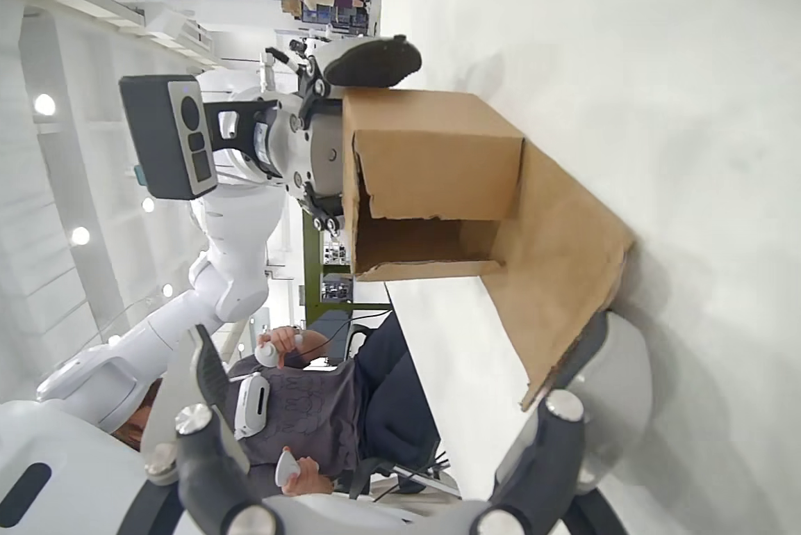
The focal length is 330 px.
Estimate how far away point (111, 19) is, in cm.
381.8
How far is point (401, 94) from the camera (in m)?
0.18
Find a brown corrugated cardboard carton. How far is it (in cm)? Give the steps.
Pixel: (445, 192)
Opposite edges: (416, 278), (524, 139)
Size in pixels = sqrt((524 - 416)^2 + (278 - 139)^2) = 176 px
True size: about 7.8 cm
Distance from the camera = focal length * true size / size in pixels = 330 * 7.8 / 176 = 14.6 cm
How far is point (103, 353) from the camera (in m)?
0.48
